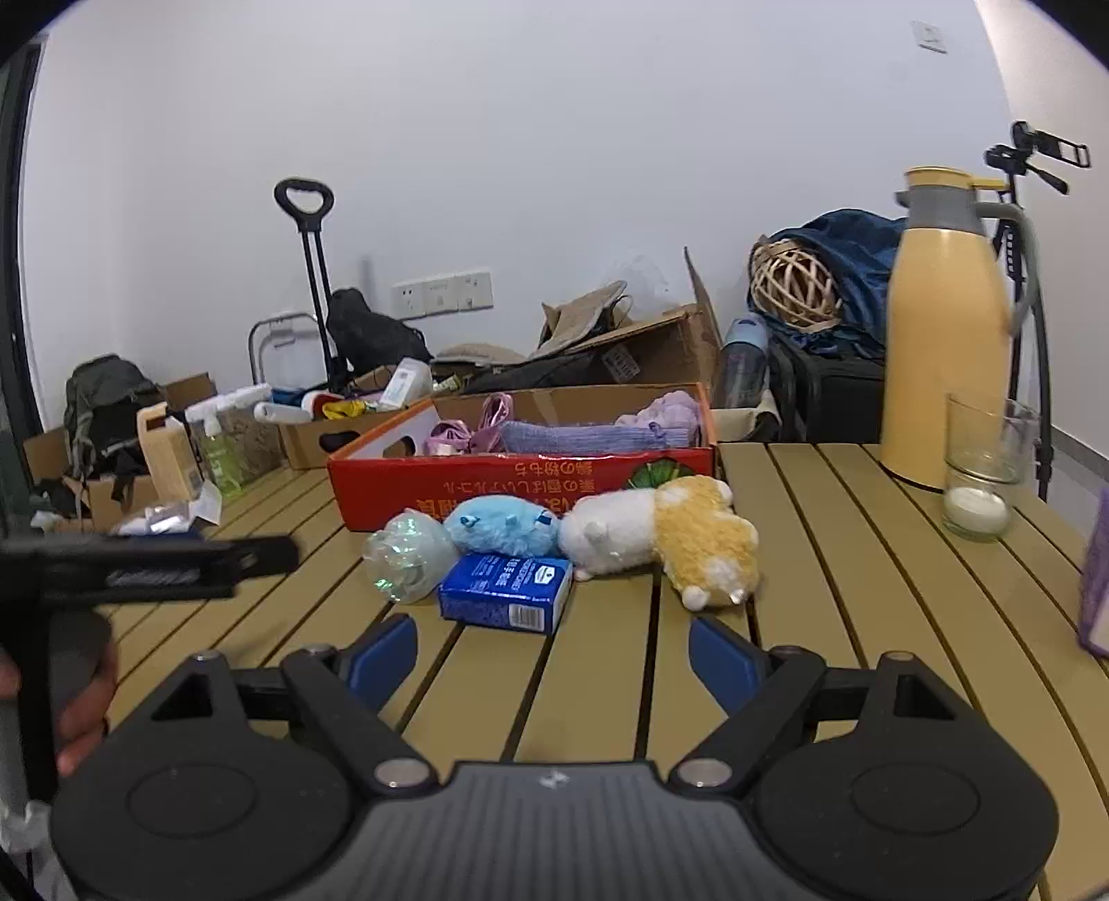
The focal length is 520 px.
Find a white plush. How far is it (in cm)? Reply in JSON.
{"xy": [606, 533], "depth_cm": 32.2}
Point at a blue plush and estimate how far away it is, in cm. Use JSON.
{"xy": [491, 524], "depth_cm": 32.8}
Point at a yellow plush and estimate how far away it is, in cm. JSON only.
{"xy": [706, 545], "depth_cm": 28.0}
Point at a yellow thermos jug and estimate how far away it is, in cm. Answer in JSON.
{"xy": [953, 324], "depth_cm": 33.1}
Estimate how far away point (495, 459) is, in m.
0.385
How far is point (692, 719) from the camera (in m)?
0.221
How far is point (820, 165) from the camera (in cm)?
82.8
